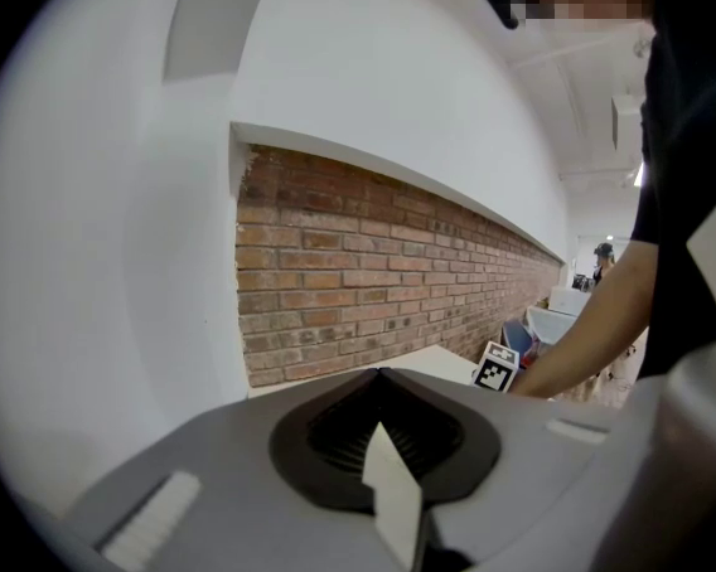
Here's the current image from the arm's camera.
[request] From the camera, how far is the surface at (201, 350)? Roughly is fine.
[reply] The surface at (201, 350) sits about 25 cm away.
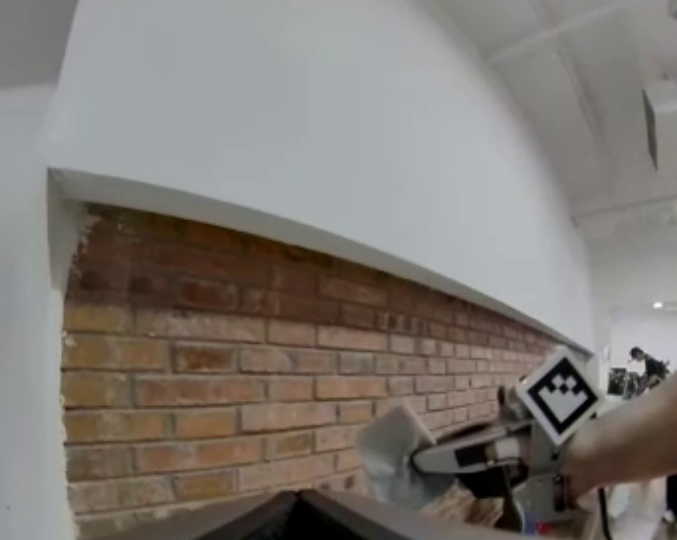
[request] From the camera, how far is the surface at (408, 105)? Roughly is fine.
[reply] The surface at (408, 105) sits about 84 cm away.
